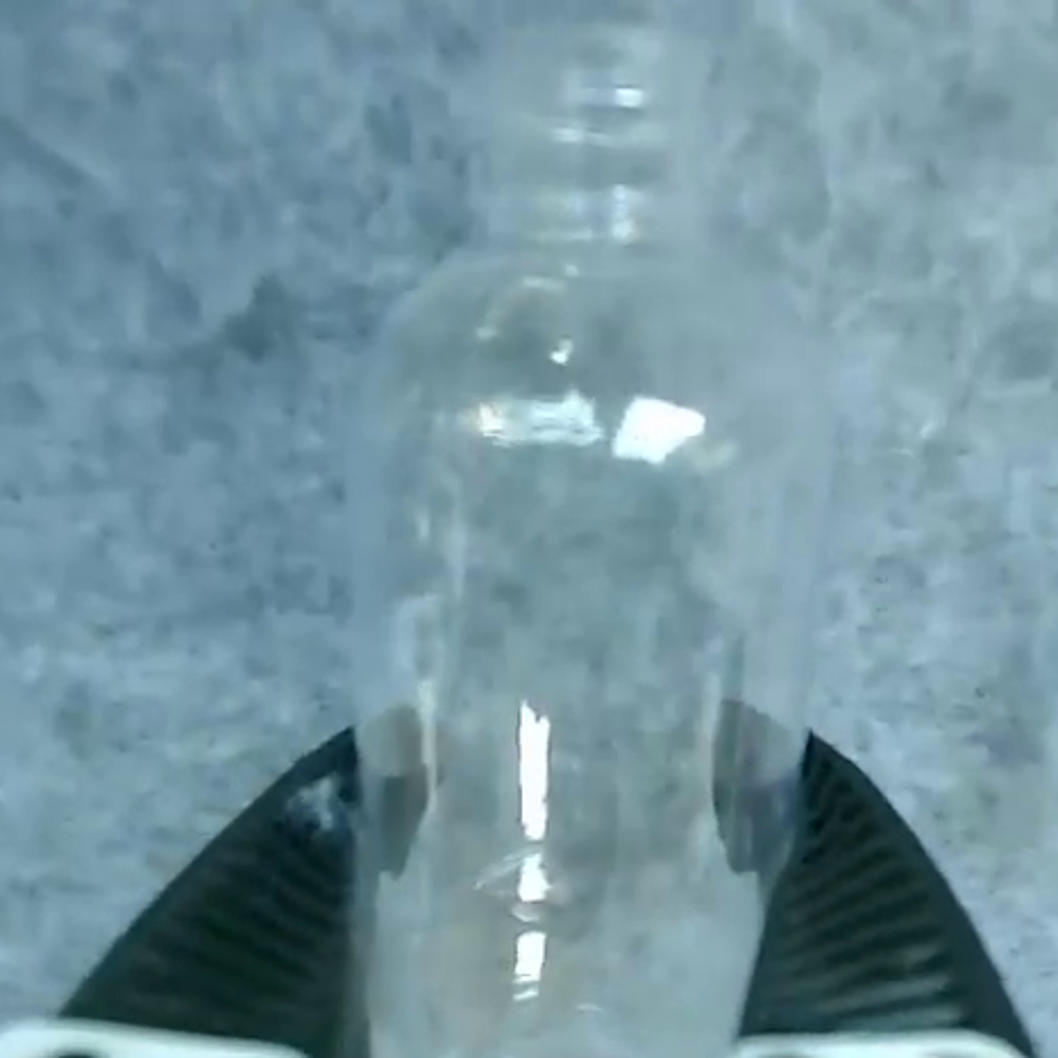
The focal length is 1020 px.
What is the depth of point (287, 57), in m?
0.10
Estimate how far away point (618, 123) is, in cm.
9.7
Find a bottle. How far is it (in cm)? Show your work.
Position in the image: (591, 475)
Opposite edges: (357, 549), (818, 549)
Span in pixels = 818 − 357 = 461 px
Actual span ≈ 5.1 cm
Distance from the camera = focal length × actual span / span in pixels = 1020 × 5.1 / 461 = 11.3 cm
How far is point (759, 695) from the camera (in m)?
0.12
